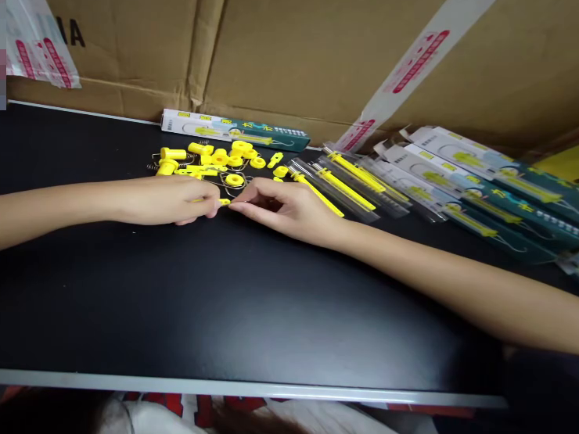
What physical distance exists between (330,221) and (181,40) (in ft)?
1.021

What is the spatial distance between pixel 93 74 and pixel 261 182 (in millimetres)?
292

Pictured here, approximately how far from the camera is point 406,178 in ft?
1.420

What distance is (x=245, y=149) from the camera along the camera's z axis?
347 millimetres

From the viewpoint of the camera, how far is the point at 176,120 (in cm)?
31.7

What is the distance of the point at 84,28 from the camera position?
0.665ft

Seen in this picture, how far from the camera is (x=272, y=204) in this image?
302mm

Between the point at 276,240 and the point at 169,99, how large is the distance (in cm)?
29.1

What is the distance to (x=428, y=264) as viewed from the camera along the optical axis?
28.4cm

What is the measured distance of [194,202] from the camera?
0.214 m

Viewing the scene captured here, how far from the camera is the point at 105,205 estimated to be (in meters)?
0.148

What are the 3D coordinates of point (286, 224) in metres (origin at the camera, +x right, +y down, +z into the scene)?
(-0.005, 0.010, 0.265)

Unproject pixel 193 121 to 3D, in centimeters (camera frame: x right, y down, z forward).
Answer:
(-13.1, -18.1, 32.8)

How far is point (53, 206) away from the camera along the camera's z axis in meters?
0.124

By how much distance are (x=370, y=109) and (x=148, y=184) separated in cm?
35.7

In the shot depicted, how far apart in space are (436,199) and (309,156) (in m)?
0.183

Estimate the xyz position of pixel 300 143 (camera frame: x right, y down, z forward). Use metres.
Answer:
(0.015, -0.149, 0.408)
